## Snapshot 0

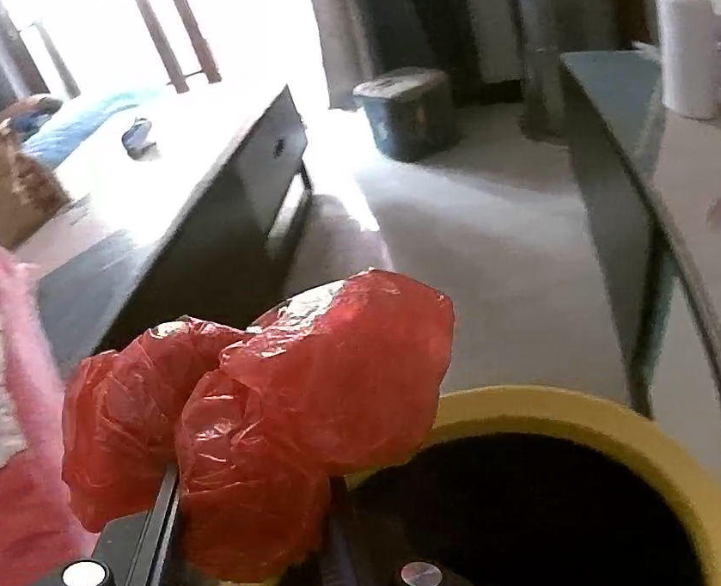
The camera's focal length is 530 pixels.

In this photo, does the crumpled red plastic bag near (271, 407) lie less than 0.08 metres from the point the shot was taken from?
Nope.
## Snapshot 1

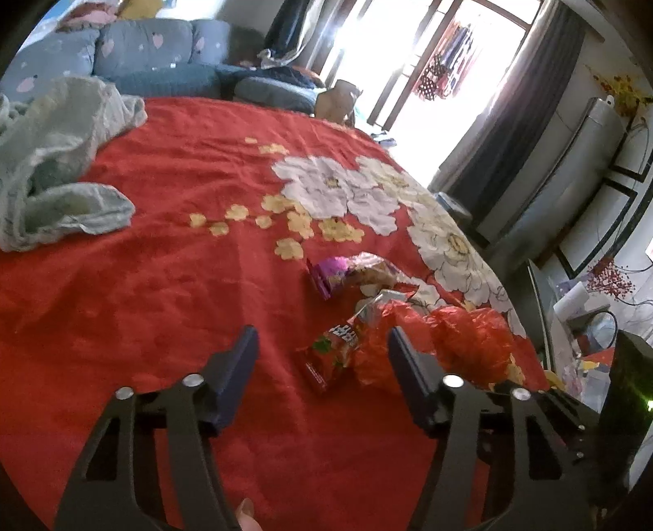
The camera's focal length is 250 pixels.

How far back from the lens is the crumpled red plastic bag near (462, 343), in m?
Somewhere near 0.14 metres.
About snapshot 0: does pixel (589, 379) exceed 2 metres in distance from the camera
Nope.
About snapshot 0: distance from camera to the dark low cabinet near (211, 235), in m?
It's 0.93 metres away.
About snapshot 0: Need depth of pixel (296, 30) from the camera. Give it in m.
Roughly 2.40 metres from the viewpoint.
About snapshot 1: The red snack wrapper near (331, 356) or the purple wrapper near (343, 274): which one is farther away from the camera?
The purple wrapper, I'd say.
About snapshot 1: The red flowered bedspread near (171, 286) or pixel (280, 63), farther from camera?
I'd go with pixel (280, 63).
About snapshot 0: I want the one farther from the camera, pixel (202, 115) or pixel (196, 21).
The farther one is pixel (196, 21).
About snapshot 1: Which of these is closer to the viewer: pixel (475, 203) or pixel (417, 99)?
That's pixel (475, 203).
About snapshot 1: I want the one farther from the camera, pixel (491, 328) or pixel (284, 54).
The more distant is pixel (284, 54).
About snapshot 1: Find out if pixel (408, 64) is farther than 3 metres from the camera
Nope.
